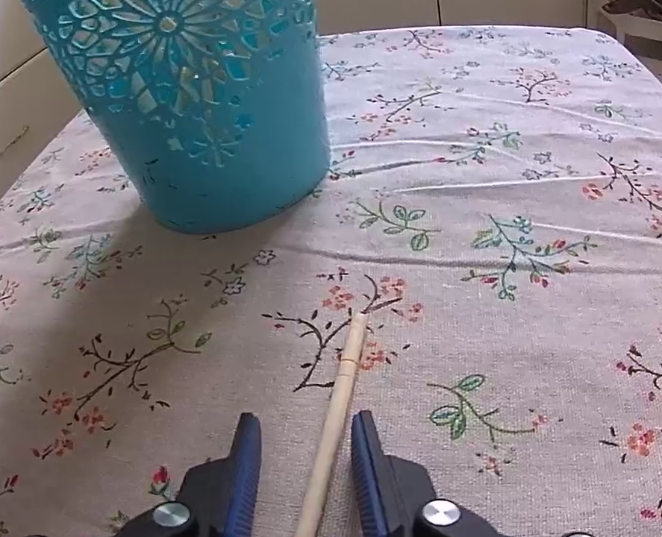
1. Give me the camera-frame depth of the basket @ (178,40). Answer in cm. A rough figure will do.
14 cm
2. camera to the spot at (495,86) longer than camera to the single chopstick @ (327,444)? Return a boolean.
true
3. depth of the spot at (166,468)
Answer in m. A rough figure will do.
0.13 m
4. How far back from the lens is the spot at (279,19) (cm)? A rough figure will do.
15 cm
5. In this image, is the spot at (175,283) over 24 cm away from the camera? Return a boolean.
false
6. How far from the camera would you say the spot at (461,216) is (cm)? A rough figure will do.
19 cm
